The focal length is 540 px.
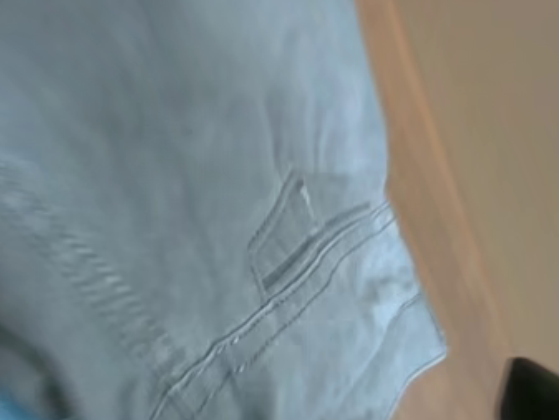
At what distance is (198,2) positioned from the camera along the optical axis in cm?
28.9

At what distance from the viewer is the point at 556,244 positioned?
547mm

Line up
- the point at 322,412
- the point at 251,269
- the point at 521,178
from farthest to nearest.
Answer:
the point at 521,178 → the point at 322,412 → the point at 251,269

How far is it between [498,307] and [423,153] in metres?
0.260

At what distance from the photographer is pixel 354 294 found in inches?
16.36

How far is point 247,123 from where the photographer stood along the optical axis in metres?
0.322

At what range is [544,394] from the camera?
8.5 cm

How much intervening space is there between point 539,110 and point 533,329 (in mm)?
313

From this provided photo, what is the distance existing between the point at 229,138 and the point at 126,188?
7.6 cm

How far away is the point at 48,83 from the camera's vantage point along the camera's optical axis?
0.226 m

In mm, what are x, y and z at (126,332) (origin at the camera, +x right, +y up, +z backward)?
(-74, -59, -256)

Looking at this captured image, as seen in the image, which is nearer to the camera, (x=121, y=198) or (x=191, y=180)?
(x=121, y=198)

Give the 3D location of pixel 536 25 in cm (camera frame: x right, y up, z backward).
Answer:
(19.1, 13.8, -40.8)

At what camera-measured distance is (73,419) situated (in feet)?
0.784

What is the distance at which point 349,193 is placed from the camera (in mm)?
405

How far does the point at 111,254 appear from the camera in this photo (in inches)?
9.91

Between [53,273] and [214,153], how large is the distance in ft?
0.369

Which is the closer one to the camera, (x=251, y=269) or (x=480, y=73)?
(x=251, y=269)

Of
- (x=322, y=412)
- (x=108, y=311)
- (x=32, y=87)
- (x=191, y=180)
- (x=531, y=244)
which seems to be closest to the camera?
(x=32, y=87)

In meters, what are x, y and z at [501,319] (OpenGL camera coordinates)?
(0.268, -0.133, -0.673)

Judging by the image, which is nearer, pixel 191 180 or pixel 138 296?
pixel 138 296

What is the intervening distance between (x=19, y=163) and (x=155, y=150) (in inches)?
2.79

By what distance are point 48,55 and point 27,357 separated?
13.0cm
